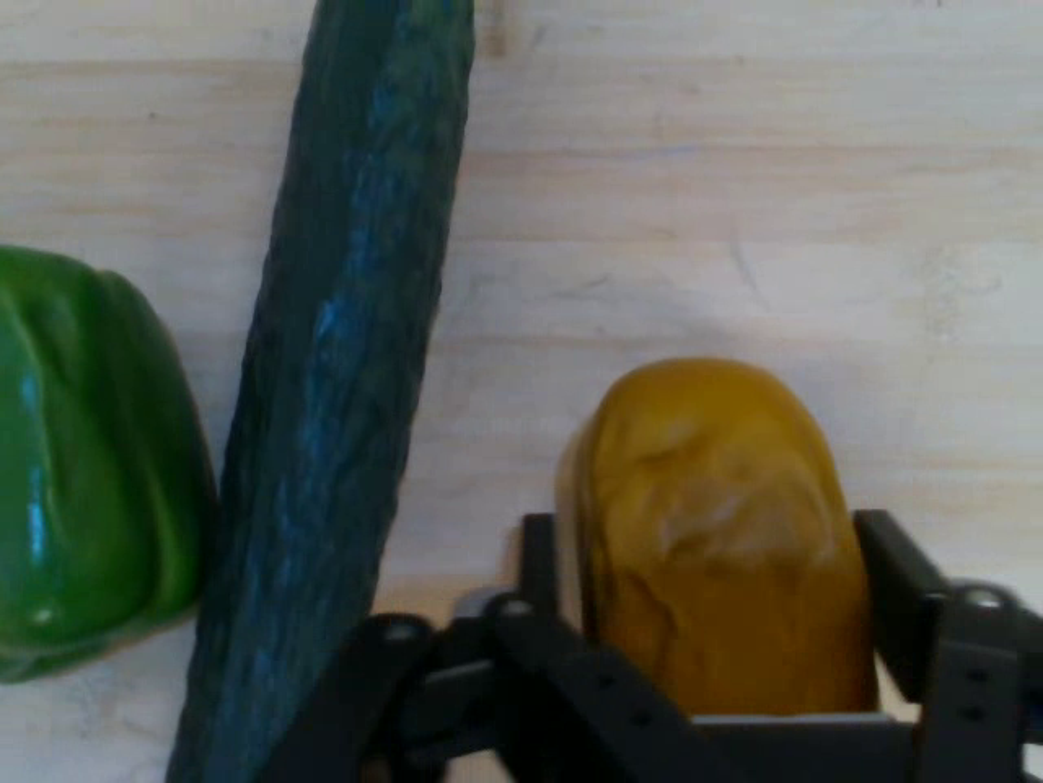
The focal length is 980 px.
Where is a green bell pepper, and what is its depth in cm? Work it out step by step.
Location: (82, 490)
Edge pixels: (106, 271), (106, 648)
Apparent span = 648 - 271 = 377 px
Actual span: about 7.8 cm
Depth = focal length * actual span / apparent span = 980 * 7.8 / 377 = 20.3 cm
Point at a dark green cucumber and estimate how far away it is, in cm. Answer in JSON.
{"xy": [344, 408], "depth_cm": 20.3}
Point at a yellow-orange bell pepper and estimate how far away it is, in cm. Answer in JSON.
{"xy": [717, 522], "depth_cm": 17.3}
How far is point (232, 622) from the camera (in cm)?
20.0
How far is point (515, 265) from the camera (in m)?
0.244
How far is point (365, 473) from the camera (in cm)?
20.6
